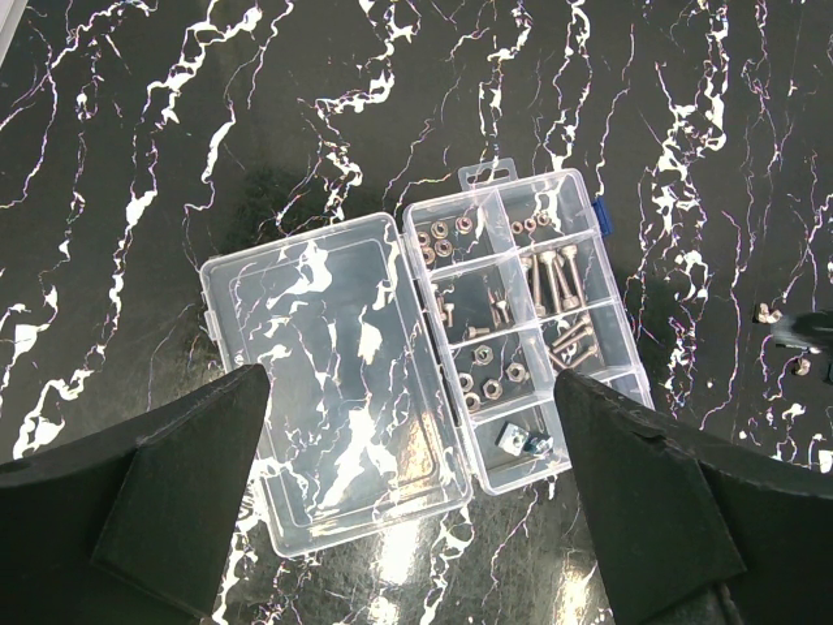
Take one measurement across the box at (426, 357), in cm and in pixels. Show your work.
True size ~ 21.1 cm
Edges: (381, 213), (470, 495)
Size in pixels = sqrt((470 - 381)**2 + (495 - 213)**2) = 296 px
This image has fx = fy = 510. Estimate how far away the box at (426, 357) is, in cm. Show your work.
Distance from the camera = focal length * true size / size in pixels = 510 * 21.1 / 296 = 36.4 cm
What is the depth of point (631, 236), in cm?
40.6
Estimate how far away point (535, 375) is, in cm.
36.6
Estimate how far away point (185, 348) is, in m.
0.339
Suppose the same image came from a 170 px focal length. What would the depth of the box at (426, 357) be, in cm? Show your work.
Distance from the camera = focal length * true size / size in pixels = 170 * 21.1 / 296 = 12.1 cm
